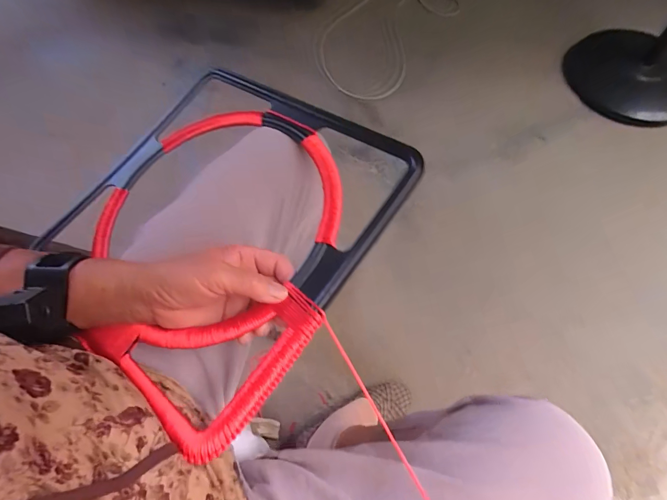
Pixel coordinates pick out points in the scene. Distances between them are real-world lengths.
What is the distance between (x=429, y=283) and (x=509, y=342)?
0.741 ft

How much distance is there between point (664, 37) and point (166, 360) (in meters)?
1.428

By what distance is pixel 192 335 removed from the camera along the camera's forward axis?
312mm

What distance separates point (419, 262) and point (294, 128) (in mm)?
574

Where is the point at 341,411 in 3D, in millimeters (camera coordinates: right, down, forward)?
(15, 311, 684)

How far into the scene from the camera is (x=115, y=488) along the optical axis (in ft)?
0.722

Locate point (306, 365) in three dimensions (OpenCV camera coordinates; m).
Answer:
(-0.063, 0.269, 0.828)

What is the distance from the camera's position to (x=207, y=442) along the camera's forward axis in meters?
0.269

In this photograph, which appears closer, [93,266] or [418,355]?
[93,266]

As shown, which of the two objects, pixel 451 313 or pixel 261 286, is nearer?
pixel 261 286

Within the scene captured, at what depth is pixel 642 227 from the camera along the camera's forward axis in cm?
99.2

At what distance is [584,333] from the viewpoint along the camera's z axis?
0.789 m

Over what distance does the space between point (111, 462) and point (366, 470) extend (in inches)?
7.97

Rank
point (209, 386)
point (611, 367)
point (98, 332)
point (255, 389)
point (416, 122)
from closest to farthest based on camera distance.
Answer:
point (255, 389)
point (98, 332)
point (209, 386)
point (611, 367)
point (416, 122)

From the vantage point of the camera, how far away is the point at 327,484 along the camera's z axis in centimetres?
32.4

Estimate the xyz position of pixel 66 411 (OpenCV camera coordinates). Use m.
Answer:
(-0.168, 0.101, 0.223)

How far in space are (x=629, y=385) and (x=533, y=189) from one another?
0.468 metres

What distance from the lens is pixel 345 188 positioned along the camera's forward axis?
1.107m

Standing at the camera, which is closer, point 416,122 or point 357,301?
point 357,301

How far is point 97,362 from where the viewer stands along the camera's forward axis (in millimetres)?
292

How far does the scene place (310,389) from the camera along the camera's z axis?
78.5 cm

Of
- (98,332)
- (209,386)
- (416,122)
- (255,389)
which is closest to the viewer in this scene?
(255,389)

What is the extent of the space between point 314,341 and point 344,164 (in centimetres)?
52.5
